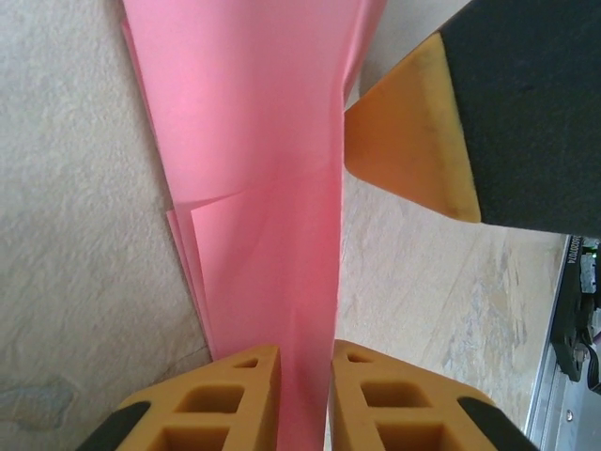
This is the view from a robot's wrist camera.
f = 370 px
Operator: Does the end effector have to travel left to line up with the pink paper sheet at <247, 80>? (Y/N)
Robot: Y.
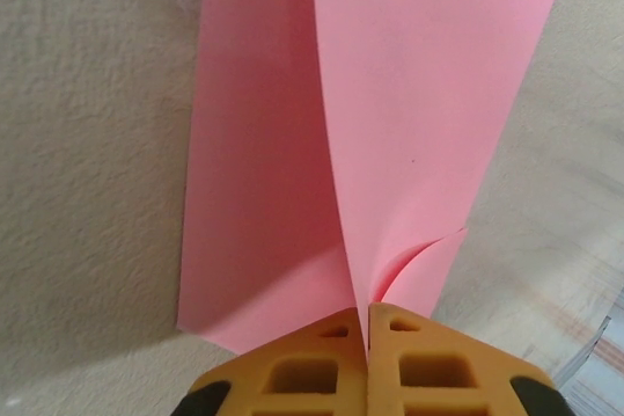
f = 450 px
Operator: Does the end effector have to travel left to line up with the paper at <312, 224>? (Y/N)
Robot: Y.
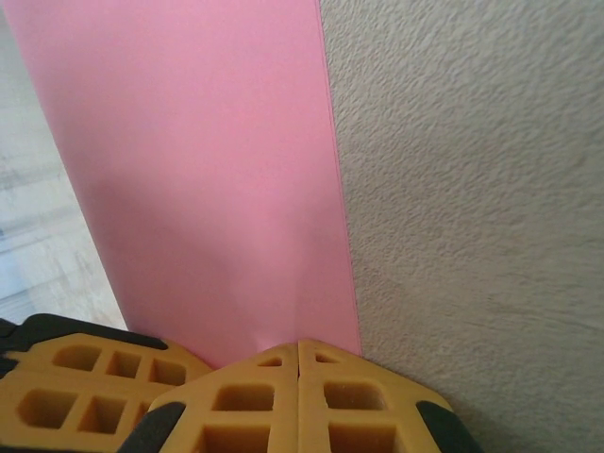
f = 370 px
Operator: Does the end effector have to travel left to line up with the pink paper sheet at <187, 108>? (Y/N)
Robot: Y.
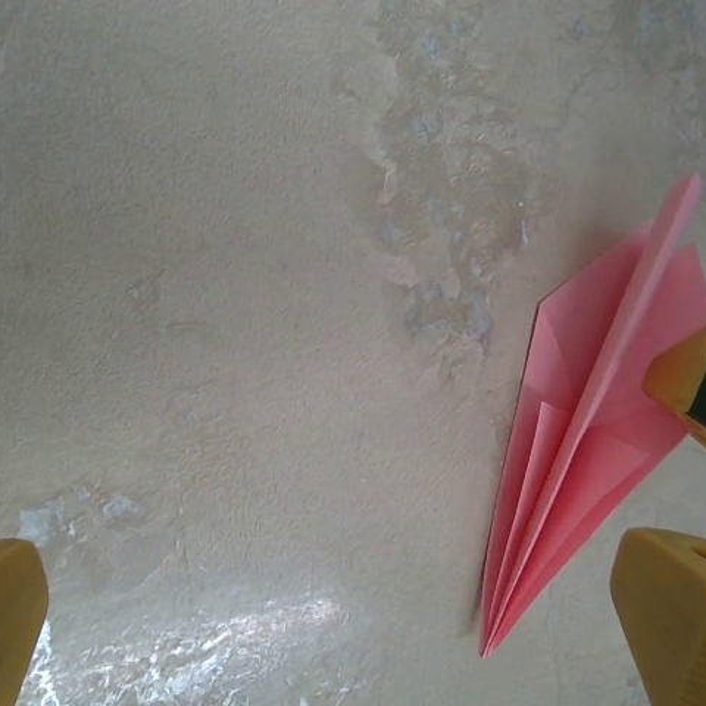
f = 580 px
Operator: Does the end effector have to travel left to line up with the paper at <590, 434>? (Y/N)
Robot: N.
